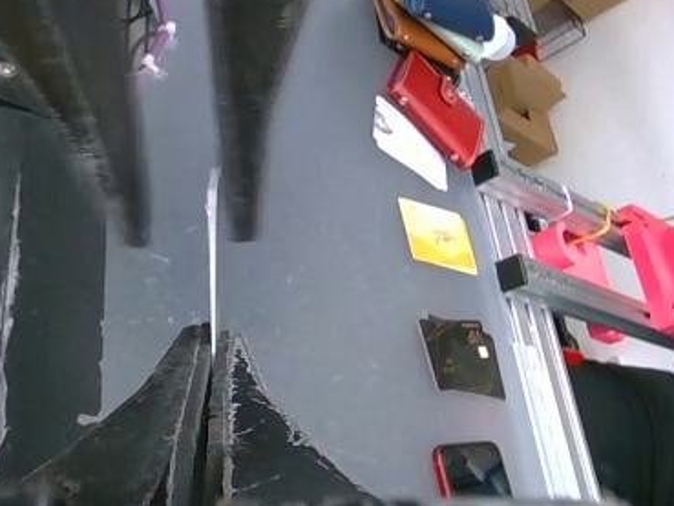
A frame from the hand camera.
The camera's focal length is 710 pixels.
1. When you look at this picture and think about how far things are from the camera, which would you say is nearer, point (196, 353) or point (537, 231)?
Point (196, 353), by the look of it.
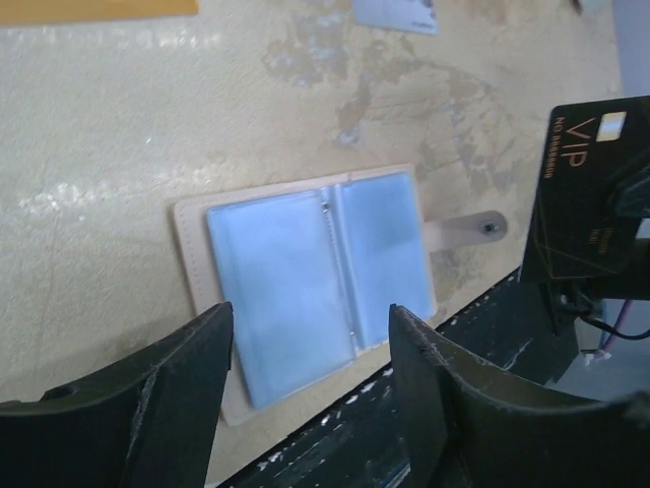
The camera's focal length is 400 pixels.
2. When you look at this picture and think about how far things are from the camera, which would you say is nearer, point (523, 172) or point (614, 459)?
Point (614, 459), by the look of it.
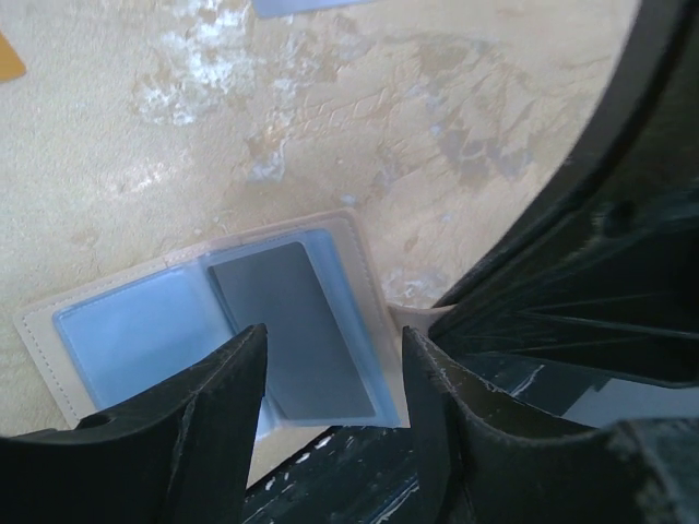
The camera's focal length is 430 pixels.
3. When you look at this picture and think about how far things are from the camera, which would you say is nearer, point (191, 499) or point (617, 91)?
Point (191, 499), by the look of it.
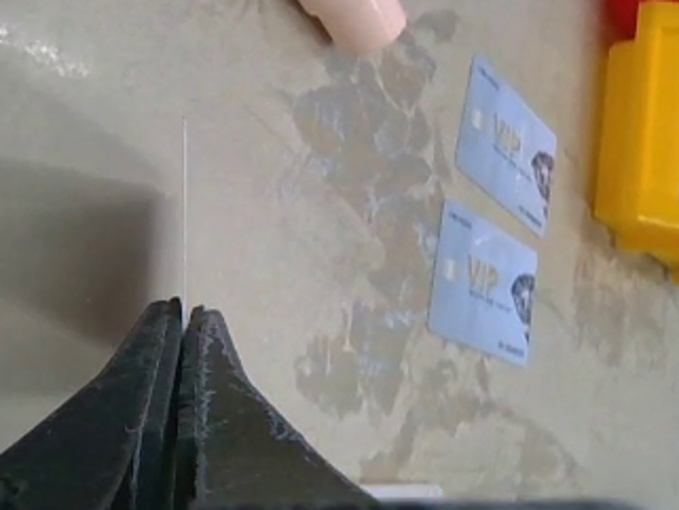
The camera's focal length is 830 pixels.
4. When you look at this picture and think about how far things are from the camera, which would you say is nearer, point (633, 278) or point (364, 219)?
Point (364, 219), by the look of it.
